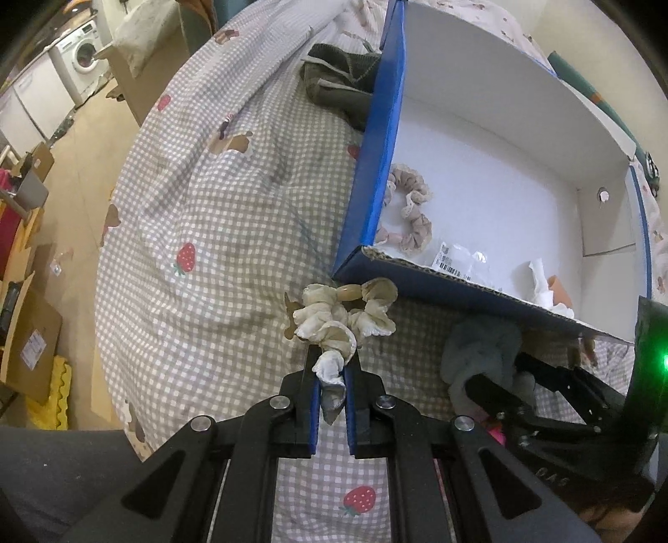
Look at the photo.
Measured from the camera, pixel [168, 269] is 180 mm away.
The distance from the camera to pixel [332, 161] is 228 mm.
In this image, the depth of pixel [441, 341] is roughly 188 mm.
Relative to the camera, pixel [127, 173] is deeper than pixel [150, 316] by 31 mm.
